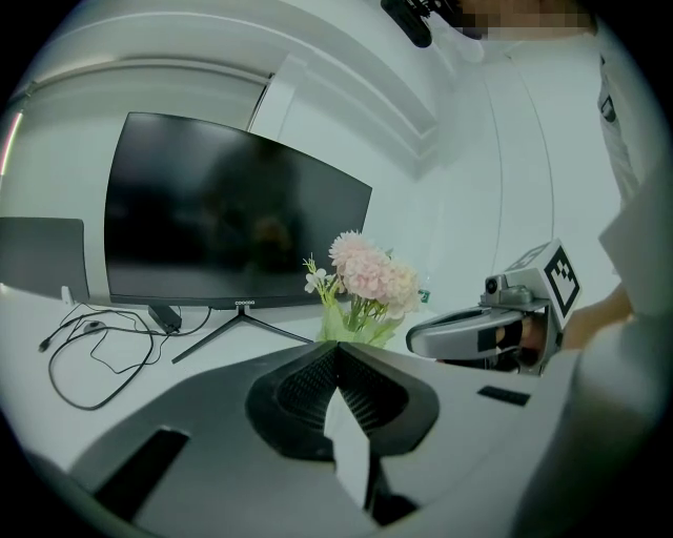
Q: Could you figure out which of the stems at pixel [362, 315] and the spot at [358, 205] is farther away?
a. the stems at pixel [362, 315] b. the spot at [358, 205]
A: b
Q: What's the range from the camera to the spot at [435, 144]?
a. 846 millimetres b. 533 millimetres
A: a
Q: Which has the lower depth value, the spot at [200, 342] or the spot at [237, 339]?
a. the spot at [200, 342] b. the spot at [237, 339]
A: a
